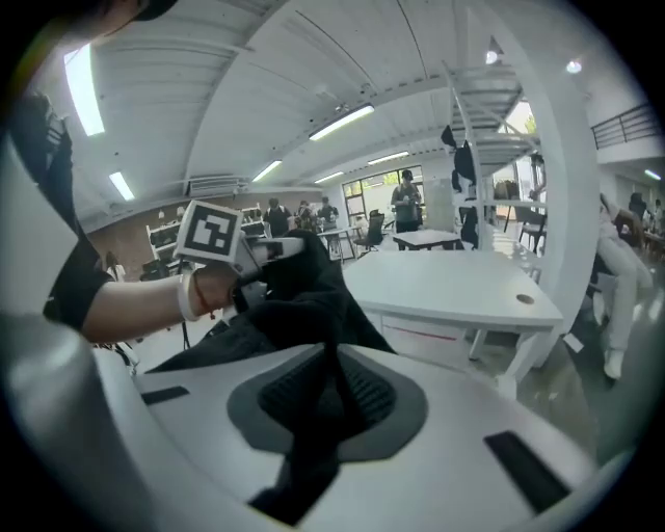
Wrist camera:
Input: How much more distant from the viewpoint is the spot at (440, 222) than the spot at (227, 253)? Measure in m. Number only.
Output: 4.38
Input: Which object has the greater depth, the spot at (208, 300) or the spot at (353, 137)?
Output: spot at (353, 137)
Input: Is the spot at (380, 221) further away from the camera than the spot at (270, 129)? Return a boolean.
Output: True
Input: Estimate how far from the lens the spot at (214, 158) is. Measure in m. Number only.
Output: 2.33
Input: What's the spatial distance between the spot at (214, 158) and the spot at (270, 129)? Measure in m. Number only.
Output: 1.36
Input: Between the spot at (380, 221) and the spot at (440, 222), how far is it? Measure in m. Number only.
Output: 2.83
